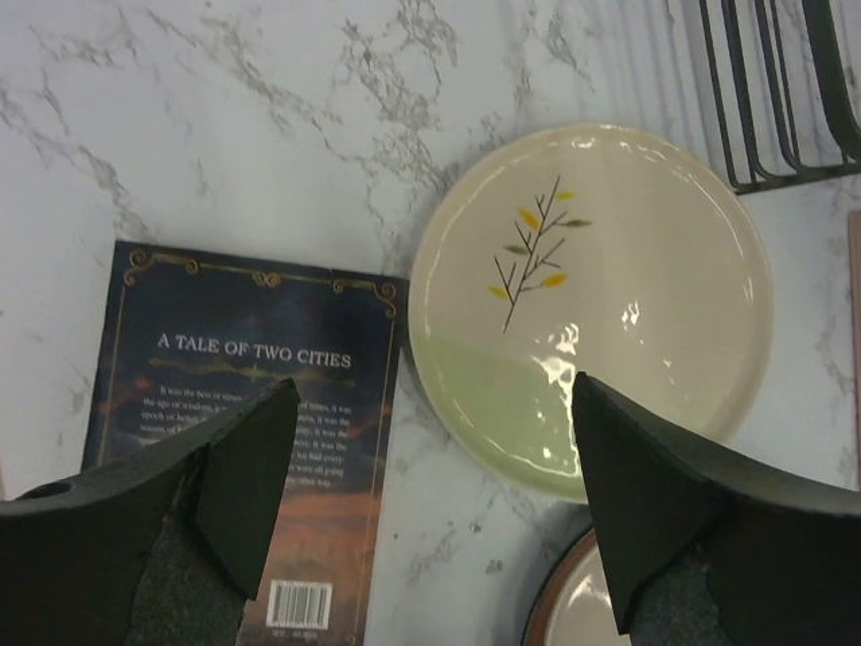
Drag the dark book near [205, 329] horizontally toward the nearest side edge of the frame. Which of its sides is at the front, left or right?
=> left
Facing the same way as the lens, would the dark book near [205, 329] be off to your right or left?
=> left
